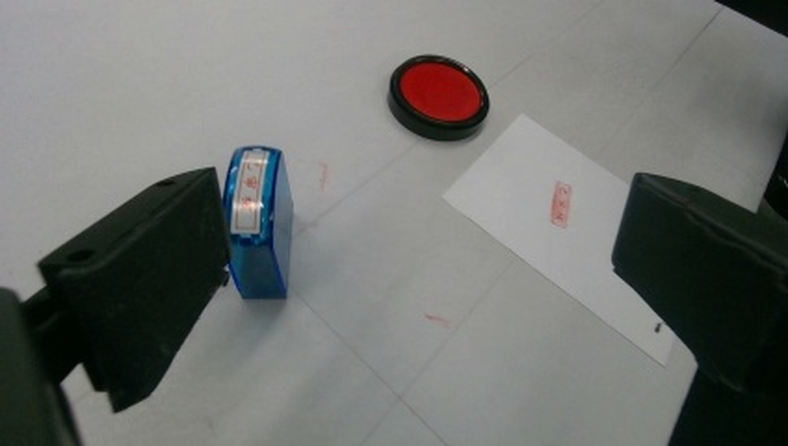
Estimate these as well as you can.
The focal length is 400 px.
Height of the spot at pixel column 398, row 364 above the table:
0 mm
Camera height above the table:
189 mm
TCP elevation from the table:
102 mm
